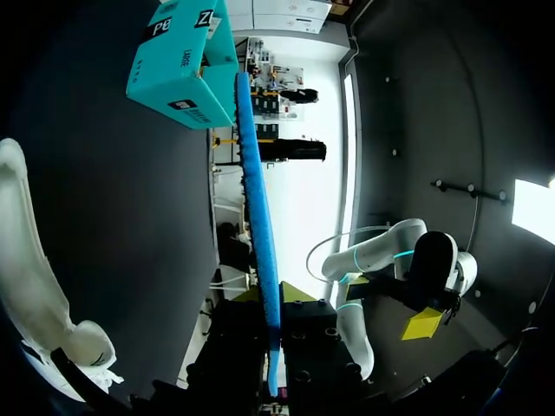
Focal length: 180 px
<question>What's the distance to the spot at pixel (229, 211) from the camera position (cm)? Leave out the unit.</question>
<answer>308.9</answer>
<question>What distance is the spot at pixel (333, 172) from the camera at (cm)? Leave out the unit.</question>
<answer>316.2</answer>
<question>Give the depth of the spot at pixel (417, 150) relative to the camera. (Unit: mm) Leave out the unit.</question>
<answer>2067</answer>
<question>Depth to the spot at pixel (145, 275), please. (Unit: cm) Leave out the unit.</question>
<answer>30.7</answer>
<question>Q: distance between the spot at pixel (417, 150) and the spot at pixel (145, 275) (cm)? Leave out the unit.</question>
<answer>321.3</answer>
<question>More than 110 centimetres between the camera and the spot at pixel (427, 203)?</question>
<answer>Yep</answer>
